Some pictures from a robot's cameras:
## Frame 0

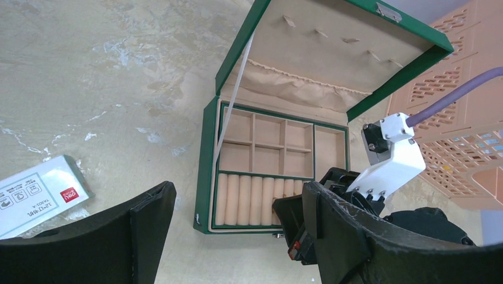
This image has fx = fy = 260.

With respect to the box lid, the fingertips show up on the left side of the frame.
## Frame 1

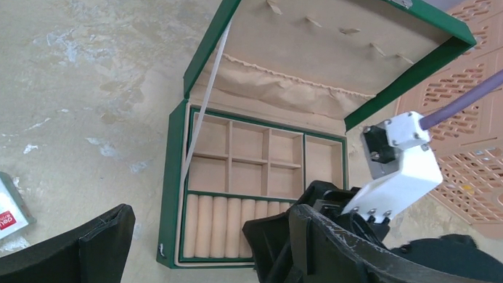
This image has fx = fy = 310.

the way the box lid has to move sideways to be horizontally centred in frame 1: left.
